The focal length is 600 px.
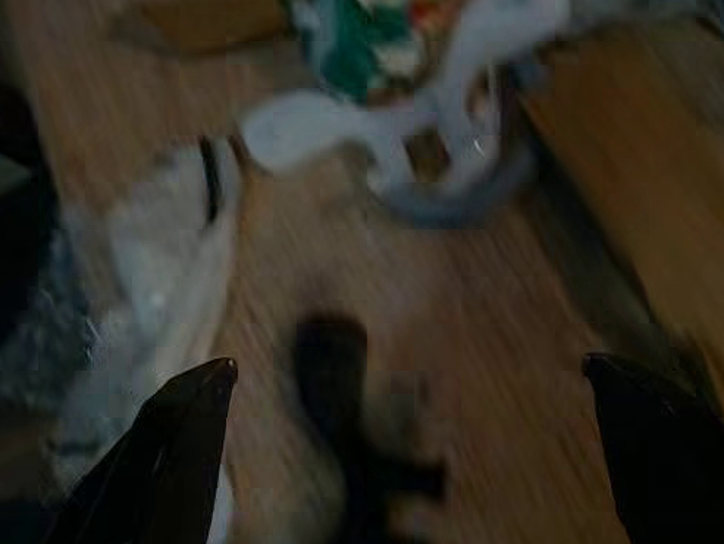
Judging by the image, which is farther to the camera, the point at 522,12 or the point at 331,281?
the point at 331,281

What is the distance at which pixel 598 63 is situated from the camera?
0.180 meters

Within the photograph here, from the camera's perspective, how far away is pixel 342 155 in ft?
0.709

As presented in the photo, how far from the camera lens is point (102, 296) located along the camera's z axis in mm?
189

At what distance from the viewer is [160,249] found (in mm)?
188

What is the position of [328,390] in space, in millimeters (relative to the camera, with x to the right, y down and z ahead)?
(-11, 39, 195)

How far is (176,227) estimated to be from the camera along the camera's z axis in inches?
7.43

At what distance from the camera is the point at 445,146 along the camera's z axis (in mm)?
174

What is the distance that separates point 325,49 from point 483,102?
4.7 cm

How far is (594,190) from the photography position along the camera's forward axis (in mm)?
173

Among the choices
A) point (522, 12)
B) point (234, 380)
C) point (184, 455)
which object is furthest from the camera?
point (522, 12)

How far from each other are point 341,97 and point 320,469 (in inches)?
4.58

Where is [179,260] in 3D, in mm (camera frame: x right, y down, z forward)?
(-58, -3, 188)

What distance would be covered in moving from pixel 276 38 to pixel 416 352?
0.115 meters

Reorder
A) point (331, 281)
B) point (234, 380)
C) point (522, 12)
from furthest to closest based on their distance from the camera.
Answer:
point (331, 281) → point (522, 12) → point (234, 380)

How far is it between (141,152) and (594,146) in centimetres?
14.6

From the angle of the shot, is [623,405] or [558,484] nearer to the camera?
[623,405]

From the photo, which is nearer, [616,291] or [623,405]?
[623,405]

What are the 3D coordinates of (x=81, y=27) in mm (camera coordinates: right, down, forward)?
(-106, -92, 226)

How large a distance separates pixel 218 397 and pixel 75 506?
34 mm

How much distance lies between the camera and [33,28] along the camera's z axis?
23.2cm

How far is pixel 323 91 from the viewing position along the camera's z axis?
0.608 feet

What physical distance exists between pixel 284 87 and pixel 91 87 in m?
0.077
